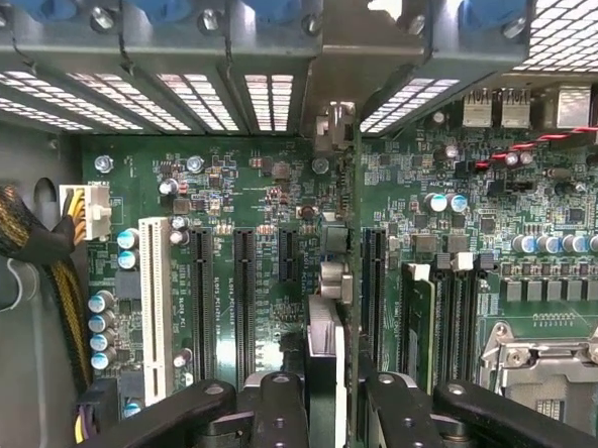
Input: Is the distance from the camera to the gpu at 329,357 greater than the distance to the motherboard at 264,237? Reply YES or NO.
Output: NO
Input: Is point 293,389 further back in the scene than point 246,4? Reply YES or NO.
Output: YES
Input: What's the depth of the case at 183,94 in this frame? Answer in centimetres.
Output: 11.2
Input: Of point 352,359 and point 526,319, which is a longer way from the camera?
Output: point 526,319
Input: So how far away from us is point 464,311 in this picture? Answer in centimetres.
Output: 19.3
